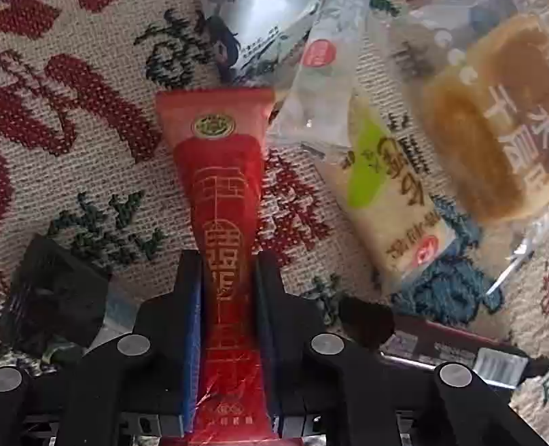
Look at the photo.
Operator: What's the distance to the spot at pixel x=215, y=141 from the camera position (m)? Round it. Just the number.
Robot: 0.12
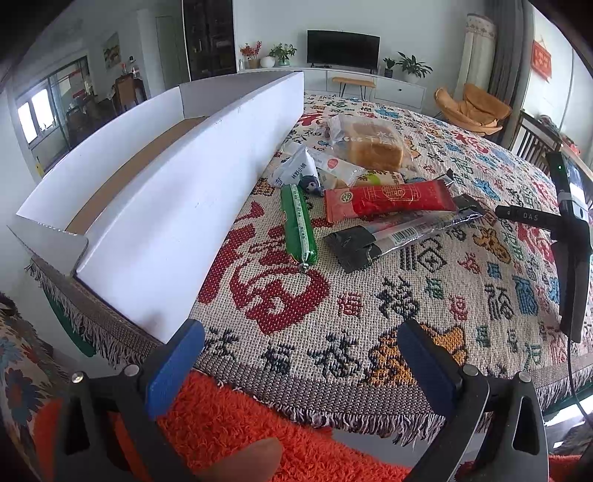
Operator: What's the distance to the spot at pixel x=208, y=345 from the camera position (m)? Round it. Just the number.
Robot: 0.14
